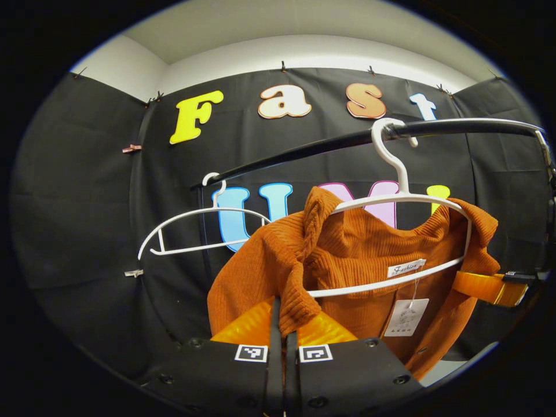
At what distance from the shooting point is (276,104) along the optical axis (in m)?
0.727

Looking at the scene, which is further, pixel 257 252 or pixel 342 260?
pixel 342 260

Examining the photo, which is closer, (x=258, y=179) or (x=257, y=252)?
(x=257, y=252)

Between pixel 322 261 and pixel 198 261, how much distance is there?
723mm

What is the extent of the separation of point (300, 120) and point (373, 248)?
72.1cm

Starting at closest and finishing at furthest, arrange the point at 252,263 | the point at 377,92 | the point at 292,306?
the point at 292,306
the point at 252,263
the point at 377,92

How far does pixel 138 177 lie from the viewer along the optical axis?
75.3 cm

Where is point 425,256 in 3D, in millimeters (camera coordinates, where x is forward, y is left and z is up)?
(172, -187, -69)

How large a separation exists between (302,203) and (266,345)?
25.68 inches

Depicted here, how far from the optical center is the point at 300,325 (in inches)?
3.44

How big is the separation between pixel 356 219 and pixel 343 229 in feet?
0.089

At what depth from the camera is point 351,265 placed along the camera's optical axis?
172mm

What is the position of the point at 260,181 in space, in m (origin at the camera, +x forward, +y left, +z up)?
(0.724, 0.070, 0.121)

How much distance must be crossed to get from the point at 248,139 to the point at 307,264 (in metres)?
0.709

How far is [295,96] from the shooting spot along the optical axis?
71.8cm

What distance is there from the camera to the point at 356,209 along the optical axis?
179mm

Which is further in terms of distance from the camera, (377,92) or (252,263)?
(377,92)

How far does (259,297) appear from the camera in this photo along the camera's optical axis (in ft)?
0.435

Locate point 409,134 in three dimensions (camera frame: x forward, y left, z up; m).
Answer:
(0.142, -0.135, 0.089)

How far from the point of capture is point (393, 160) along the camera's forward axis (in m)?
0.147

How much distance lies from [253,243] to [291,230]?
0.034 m

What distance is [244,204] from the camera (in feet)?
2.393

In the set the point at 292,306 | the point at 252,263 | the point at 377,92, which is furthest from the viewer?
the point at 377,92
